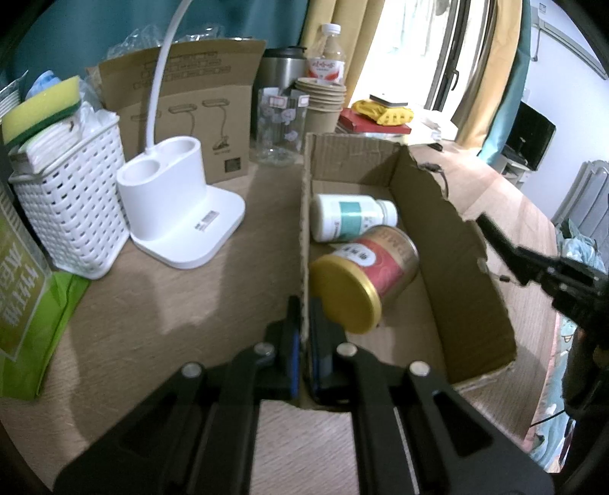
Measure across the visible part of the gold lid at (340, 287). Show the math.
Actual size ≈ 5.3 cm
Edges: (318, 258), (371, 329)
Size in pixels = sqrt((371 - 318)^2 + (329 - 258)^2) = 89 px
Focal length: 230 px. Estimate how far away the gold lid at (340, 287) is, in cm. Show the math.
Depth = focal length * actual size / size in pixels = 230 * 5.3 / 89 = 13.7 cm
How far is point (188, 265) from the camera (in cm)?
17.2
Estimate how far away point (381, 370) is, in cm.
6.5
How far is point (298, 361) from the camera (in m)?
0.077
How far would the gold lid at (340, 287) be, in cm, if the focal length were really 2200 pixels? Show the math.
Depth = focal length * actual size / size in pixels = 2200 * 5.3 / 89 = 131.0 cm
